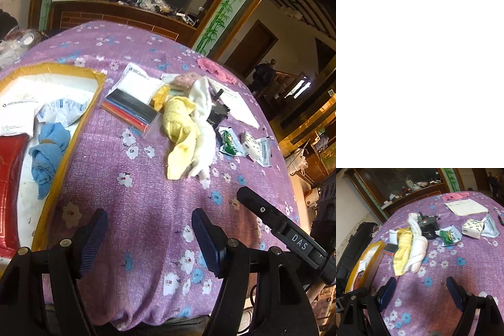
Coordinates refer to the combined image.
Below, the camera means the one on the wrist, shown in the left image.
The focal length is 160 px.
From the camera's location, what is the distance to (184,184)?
0.219 metres

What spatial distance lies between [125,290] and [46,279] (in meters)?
0.081

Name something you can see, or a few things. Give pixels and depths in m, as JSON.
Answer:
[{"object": "table", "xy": [147, 201], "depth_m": 0.182}, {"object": "blue rag", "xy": [50, 153], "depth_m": 0.117}, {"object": "gold-rimmed tray", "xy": [72, 145], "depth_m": 0.124}]

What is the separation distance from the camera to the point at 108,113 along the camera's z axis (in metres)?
0.219

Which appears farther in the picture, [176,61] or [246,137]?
[176,61]

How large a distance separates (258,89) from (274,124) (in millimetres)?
1206

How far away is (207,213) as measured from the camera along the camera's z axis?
21.7 centimetres

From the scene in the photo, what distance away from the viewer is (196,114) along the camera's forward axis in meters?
0.259

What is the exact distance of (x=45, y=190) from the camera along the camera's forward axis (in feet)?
0.413

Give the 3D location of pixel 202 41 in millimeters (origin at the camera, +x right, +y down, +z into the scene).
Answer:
(338, -1100, 1045)

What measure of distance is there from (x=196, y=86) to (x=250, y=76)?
4.860m

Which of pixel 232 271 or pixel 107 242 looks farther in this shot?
pixel 107 242

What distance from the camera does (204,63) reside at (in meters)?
0.545

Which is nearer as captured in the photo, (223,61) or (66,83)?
(66,83)

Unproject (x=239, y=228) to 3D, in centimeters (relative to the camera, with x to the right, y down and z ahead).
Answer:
(12.0, 9.7, 23.1)

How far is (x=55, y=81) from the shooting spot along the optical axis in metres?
0.192

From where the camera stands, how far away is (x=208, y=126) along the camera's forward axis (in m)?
0.248

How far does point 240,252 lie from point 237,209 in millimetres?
200
